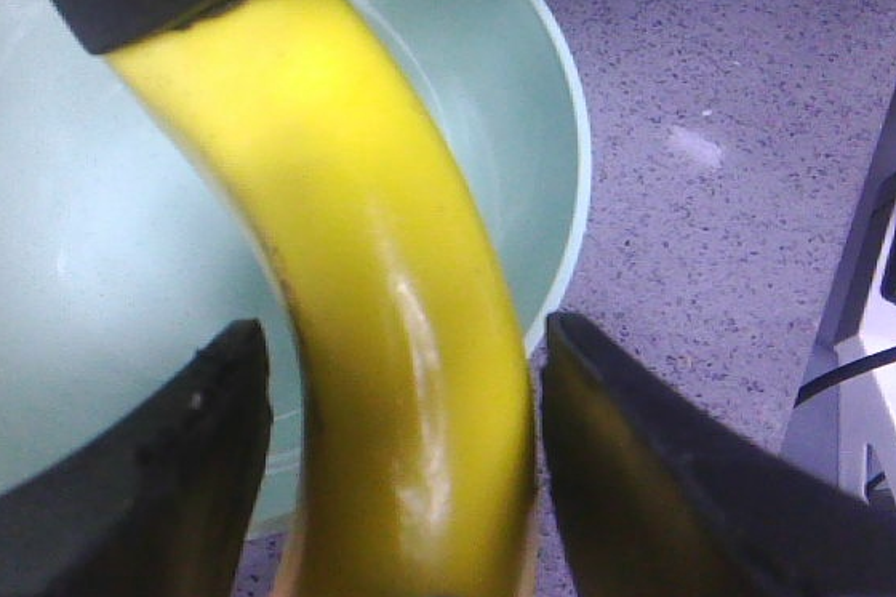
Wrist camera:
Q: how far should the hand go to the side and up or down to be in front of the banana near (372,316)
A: 0.4 centimetres left / 2.2 centimetres up
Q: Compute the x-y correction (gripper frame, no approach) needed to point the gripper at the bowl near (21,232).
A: 11.4 centimetres left / 2.6 centimetres down
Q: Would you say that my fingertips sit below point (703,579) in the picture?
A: no
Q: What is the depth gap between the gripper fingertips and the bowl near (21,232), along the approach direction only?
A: around 12.4 centimetres
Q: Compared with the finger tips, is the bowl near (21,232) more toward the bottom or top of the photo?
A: top
